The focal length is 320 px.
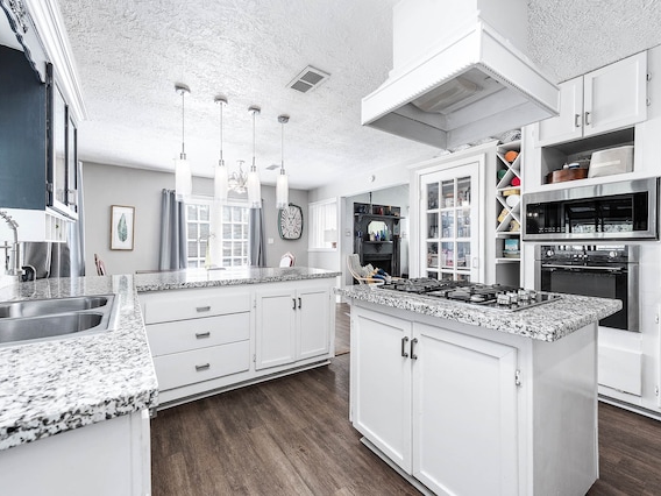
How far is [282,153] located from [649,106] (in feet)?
11.5

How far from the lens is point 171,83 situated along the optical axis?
8.37 ft

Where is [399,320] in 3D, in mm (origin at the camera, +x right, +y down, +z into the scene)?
(327, 344, 1524)

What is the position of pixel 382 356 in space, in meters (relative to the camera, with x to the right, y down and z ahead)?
(0.26, 0.55, 1.64)

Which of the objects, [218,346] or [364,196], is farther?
[364,196]

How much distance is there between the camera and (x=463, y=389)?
1.27 metres

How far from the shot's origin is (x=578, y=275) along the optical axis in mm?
2517

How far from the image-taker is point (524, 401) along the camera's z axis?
110 centimetres

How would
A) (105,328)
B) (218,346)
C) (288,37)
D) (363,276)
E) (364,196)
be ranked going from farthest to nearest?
(364,196) → (363,276) → (218,346) → (288,37) → (105,328)

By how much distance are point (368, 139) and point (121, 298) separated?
318 cm

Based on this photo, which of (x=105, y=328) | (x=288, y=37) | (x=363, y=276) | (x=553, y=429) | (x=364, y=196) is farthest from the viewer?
(x=364, y=196)

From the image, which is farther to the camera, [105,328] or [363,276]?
[363,276]

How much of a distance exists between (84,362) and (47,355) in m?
0.13

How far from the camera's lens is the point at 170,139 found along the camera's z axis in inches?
152

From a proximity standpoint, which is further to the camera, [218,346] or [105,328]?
[218,346]

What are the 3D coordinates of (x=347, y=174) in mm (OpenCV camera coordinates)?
(296, -1316, 5711)

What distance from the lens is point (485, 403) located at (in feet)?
3.95

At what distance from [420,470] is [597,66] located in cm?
291

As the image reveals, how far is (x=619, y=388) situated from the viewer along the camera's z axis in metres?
2.29

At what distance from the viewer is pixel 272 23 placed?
6.18 feet

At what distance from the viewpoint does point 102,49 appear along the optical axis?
212 centimetres

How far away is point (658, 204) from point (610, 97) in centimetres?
82

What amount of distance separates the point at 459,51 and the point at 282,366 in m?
2.50
